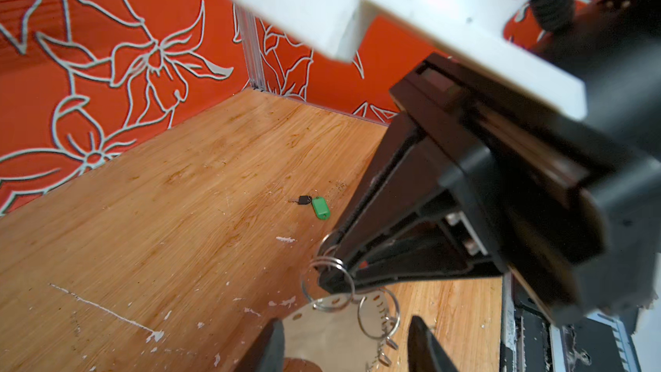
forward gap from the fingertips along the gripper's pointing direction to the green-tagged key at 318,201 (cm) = 32.1
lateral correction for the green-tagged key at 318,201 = left
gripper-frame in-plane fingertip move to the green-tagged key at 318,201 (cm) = 4.0 left, 14.1 down
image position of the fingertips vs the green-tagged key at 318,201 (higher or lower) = lower
